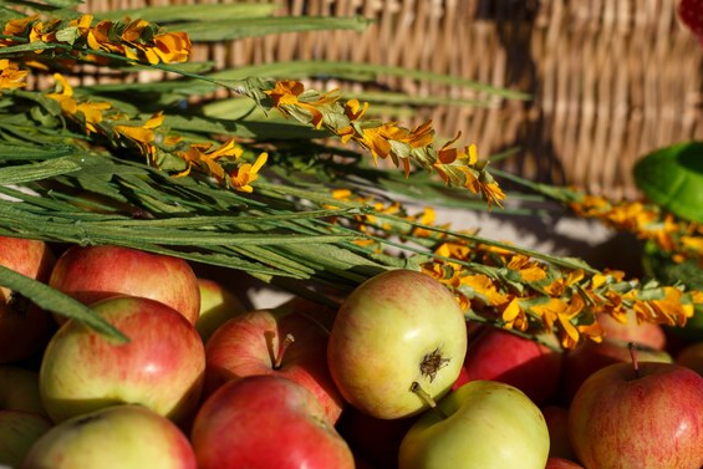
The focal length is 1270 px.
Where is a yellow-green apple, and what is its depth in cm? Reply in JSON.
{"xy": [116, 449], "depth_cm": 50.0}
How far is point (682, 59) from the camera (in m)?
0.962
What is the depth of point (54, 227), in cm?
58.4
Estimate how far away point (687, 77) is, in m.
0.964
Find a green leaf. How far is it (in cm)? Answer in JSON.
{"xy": [264, 26], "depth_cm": 76.1}
